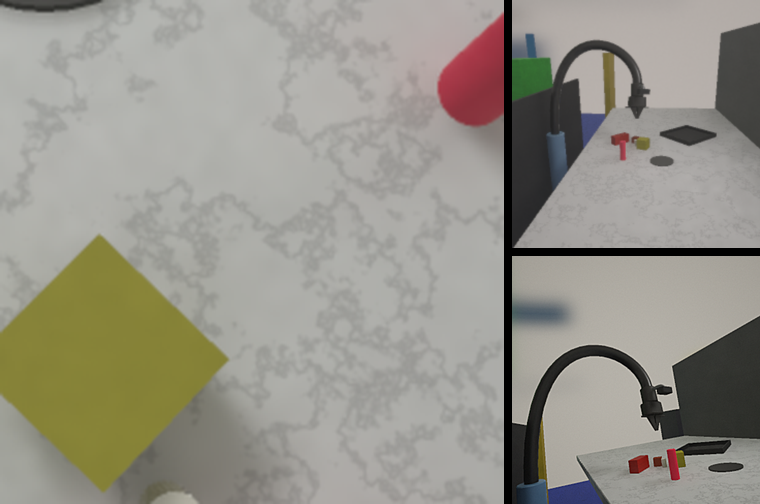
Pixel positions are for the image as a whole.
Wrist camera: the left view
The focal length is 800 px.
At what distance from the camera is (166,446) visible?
0.796 feet

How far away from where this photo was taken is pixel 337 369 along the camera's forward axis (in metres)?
0.258

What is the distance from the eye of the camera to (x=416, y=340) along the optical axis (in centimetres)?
26.6

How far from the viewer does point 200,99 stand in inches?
10.44

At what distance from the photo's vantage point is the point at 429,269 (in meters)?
0.271

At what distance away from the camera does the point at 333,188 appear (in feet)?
0.882
